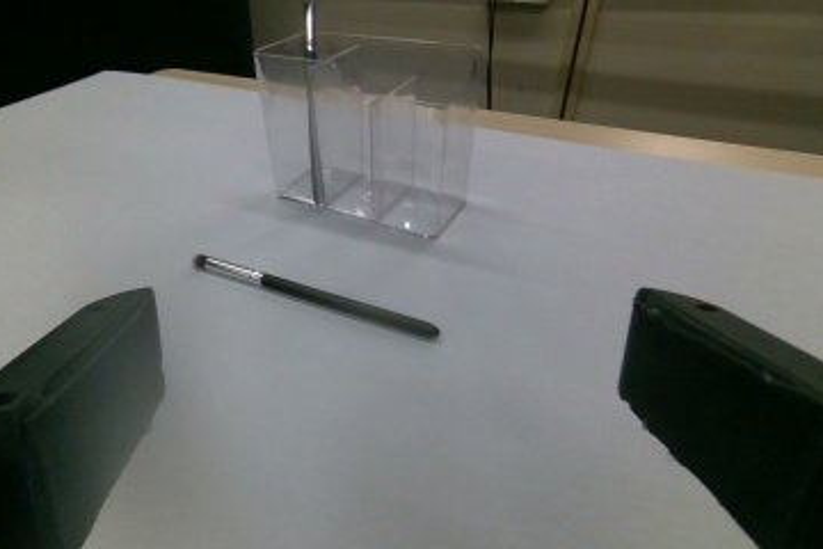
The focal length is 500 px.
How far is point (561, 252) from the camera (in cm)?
29.1
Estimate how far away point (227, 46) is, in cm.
134.6
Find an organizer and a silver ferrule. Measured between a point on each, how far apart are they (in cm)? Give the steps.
Organizer: pixel (417, 147), depth ≈ 27.4 cm
Silver ferrule: pixel (220, 268), depth ≈ 29.1 cm
Gap across the image ≈ 13.1 cm
Depth gap = 29.1 − 27.4 = 1.7 cm
Distance = √(gap across the image² + depth gap²) = √(13.1² + 1.7²) = 13.2 cm
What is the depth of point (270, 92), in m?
0.309
